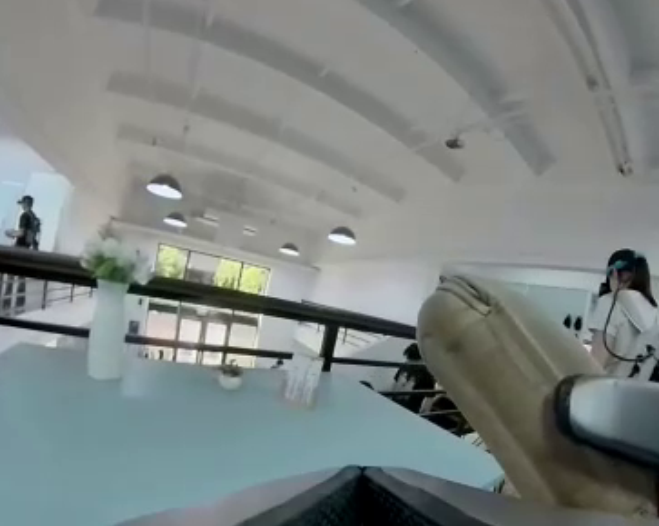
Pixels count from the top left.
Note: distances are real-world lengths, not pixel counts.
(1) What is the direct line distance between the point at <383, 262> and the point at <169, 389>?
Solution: 5.5 m
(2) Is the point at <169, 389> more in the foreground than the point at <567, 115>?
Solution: yes
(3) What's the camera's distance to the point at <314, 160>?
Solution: 5.0 m
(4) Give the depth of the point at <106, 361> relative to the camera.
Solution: 0.5 m
